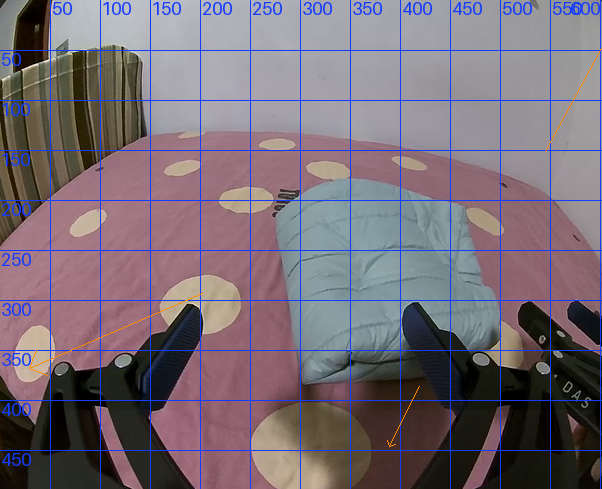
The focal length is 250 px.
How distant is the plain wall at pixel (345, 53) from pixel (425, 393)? about 84.6 centimeters
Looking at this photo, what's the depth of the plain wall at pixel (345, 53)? about 61.4 centimeters
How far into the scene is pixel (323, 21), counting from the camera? about 55.4 centimeters
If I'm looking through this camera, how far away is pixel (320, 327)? about 19.5 centimeters
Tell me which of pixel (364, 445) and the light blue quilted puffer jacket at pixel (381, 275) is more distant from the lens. the light blue quilted puffer jacket at pixel (381, 275)
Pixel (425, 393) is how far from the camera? about 20.4 centimeters
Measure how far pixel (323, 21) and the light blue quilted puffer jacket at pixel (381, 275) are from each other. about 78.2 centimeters
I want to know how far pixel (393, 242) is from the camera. about 26.6 centimeters
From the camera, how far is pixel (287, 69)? about 68.0 centimeters
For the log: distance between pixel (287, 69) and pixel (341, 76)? about 17.3 centimeters
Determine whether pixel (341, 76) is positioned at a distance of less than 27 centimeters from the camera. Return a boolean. false
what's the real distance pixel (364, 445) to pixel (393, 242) about 21.0 centimeters
